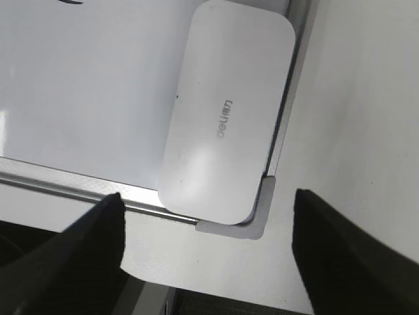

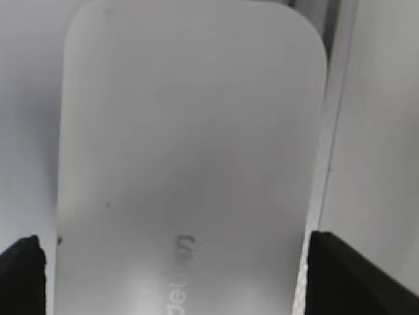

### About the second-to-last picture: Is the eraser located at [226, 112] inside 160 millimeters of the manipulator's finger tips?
yes

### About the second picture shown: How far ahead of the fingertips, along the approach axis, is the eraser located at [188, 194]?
roughly 9 millimeters

